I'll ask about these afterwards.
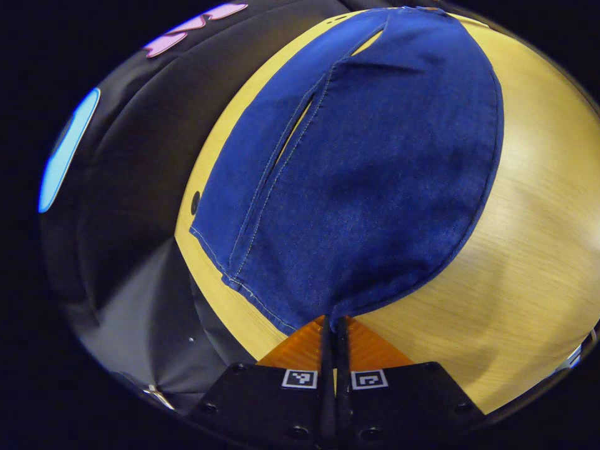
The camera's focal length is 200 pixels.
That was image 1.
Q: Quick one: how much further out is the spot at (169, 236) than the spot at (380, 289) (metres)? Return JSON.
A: {"answer_m": 0.350}
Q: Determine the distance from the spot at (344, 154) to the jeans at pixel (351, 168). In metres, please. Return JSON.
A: {"answer_m": 0.016}
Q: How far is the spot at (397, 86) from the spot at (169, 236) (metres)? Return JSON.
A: {"answer_m": 0.591}
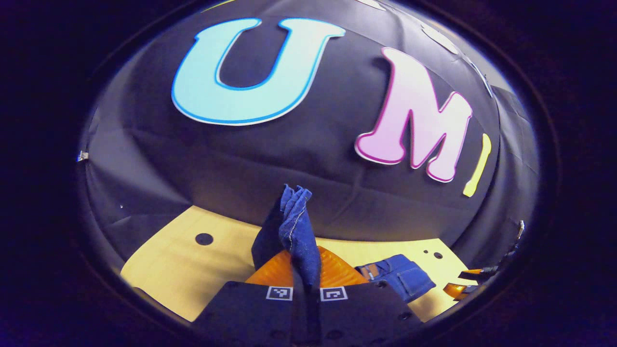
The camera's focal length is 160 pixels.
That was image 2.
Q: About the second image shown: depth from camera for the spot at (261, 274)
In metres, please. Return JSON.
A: {"answer_m": 0.081}
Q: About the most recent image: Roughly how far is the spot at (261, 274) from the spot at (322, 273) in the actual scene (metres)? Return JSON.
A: {"answer_m": 0.042}
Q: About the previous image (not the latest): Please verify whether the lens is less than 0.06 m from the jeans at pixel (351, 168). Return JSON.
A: {"answer": false}
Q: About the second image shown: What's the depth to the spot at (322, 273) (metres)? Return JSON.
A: {"answer_m": 0.086}
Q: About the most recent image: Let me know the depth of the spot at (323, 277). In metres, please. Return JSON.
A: {"answer_m": 0.080}
